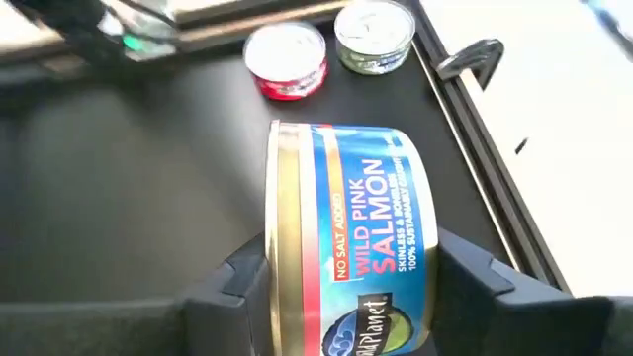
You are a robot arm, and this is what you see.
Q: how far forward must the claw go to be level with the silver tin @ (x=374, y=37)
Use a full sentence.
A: Looking down the gripper's axis, the fingertips are behind the silver tin @ (x=374, y=37) by 11.1 inches.
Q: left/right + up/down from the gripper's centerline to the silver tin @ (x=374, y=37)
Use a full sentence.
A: For a straight-on approach to the silver tin @ (x=374, y=37), shift the end effector 1.9 inches to the right and 3.1 inches up.
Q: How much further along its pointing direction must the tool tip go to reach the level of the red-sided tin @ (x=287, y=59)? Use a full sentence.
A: The red-sided tin @ (x=287, y=59) lies ahead of the gripper tips, along the gripper axis, by 10.4 inches.
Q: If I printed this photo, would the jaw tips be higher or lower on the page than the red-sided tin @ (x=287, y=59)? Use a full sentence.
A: The jaw tips are lower in the photo.
